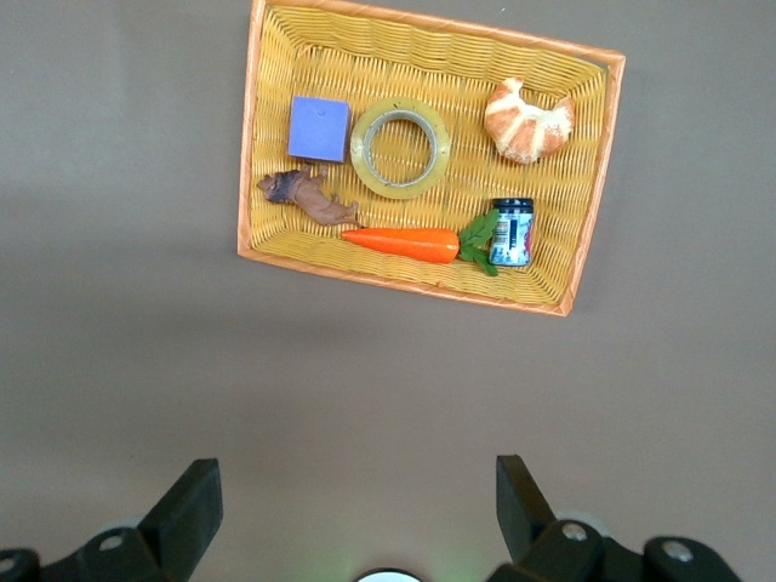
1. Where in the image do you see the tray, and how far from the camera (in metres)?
column 249, row 146, 0.505 metres
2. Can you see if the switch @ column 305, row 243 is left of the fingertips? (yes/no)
No switch in view.
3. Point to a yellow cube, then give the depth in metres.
No yellow cube visible.
